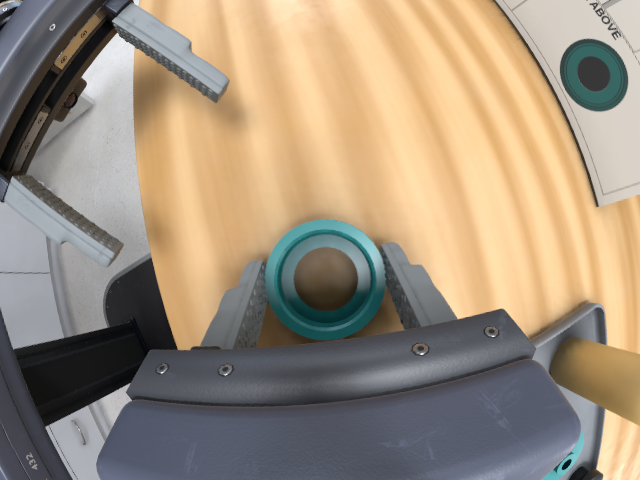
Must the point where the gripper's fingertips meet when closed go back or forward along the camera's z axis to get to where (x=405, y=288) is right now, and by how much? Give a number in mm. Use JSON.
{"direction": "back", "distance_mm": 49}

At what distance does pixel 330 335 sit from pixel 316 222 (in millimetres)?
62

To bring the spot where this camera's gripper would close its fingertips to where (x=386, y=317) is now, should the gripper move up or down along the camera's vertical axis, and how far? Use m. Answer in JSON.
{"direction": "down", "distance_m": 0.034}

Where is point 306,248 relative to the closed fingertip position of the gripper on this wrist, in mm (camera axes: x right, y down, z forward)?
(-10, -11, 7)

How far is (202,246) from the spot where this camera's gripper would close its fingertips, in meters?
0.09

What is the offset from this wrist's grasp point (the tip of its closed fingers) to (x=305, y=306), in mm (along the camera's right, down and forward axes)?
(-11, 24, 4)

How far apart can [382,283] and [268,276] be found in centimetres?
6.2

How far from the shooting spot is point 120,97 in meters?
1.08

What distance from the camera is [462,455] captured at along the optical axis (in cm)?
3.7

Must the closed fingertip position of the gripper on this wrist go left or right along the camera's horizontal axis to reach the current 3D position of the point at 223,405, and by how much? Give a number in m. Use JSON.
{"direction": "left", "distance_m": 0.025}

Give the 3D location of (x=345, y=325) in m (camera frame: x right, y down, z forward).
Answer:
(0.014, 0.046, 0.152)

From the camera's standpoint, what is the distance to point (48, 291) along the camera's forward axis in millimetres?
883

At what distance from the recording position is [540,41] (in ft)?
0.56

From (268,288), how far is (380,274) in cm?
6.1

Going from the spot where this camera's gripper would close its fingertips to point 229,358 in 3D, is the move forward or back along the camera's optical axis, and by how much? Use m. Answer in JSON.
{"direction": "back", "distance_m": 0.091}

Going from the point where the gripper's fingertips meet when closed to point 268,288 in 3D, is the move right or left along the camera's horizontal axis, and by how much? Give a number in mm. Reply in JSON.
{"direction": "left", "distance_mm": 30}

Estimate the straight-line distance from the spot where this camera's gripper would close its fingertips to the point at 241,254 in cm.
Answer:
5.9

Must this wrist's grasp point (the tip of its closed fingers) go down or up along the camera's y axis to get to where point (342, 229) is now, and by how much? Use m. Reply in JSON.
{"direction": "up", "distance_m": 0.021}

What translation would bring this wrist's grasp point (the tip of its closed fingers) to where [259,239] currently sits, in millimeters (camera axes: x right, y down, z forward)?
(-42, -16, 23)

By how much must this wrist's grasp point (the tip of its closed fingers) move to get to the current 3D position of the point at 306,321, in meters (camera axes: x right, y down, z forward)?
(-0.010, 0.031, -0.004)
